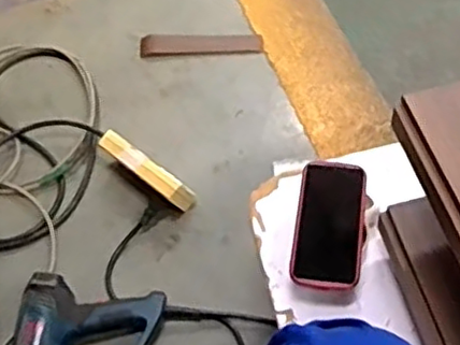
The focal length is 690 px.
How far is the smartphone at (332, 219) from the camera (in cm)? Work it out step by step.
Edge pixels: (339, 162), (321, 291)
Real size parallel to the image plane ≈ 15.9 cm
Apparent size = √((339 − 321)² + (291 − 162)²) = 130 px
Depth = focal length × real size ÷ apparent size = 690 × 15.9 ÷ 130 = 84.4 cm
